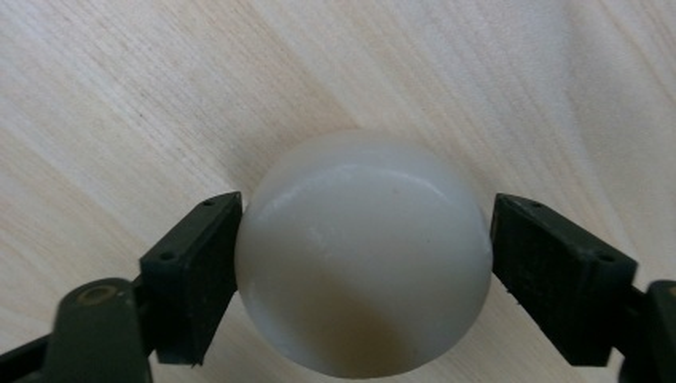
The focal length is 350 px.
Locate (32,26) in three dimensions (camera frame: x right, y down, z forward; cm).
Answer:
(-8.7, -4.7, 9.9)

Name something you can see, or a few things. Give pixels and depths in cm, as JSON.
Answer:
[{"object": "smooth white ball", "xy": [362, 264], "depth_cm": 7.6}, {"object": "pale wooden table", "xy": [120, 96], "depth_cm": 10.5}]

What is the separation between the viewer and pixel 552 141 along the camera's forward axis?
11.1cm

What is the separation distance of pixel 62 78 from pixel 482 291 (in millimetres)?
131

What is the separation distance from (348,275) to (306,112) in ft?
0.179

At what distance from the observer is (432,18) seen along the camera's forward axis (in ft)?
0.324

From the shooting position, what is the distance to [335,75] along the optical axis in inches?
4.10

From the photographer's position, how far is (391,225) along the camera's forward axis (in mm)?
74

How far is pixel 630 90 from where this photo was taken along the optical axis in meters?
0.105

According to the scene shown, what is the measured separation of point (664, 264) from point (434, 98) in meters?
0.106

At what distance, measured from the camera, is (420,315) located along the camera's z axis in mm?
78

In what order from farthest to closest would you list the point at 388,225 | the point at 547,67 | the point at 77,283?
the point at 77,283 → the point at 547,67 → the point at 388,225

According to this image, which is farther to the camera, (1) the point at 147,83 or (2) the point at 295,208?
(1) the point at 147,83

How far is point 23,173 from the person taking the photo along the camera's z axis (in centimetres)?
11.3

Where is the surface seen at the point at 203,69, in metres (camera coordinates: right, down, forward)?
(-0.040, -0.036, 0.103)

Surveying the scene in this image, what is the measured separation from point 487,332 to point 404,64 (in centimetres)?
10.6

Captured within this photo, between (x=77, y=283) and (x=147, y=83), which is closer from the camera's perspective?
(x=147, y=83)

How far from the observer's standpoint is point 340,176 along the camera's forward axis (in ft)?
0.239
